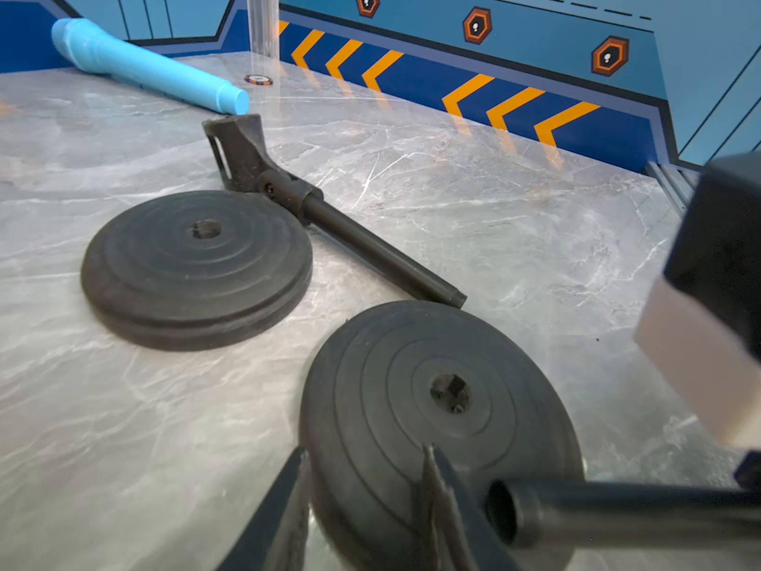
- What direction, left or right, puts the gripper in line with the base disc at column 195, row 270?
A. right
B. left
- B. left
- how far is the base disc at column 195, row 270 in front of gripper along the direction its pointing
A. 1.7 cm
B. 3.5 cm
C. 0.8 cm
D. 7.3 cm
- D. 7.3 cm
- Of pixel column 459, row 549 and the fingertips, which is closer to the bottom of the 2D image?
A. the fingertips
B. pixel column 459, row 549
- B. pixel column 459, row 549
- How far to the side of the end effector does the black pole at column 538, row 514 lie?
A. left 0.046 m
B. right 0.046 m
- B. right 0.046 m
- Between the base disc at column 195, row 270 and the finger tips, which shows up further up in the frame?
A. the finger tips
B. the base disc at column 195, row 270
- B. the base disc at column 195, row 270
